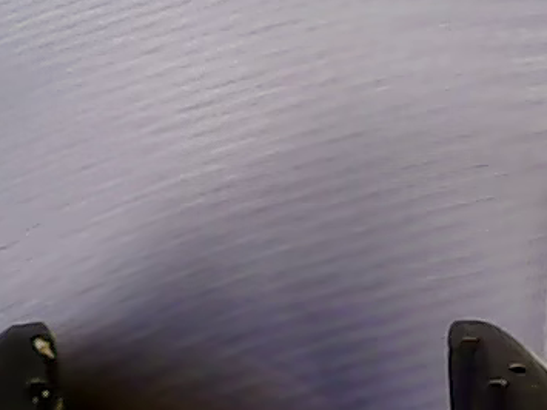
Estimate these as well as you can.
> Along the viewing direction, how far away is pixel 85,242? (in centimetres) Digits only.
20.4
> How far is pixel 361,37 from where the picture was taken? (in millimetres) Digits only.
203
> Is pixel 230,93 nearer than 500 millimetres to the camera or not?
yes
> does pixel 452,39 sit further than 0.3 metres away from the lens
no
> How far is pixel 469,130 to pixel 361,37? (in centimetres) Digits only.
3.6
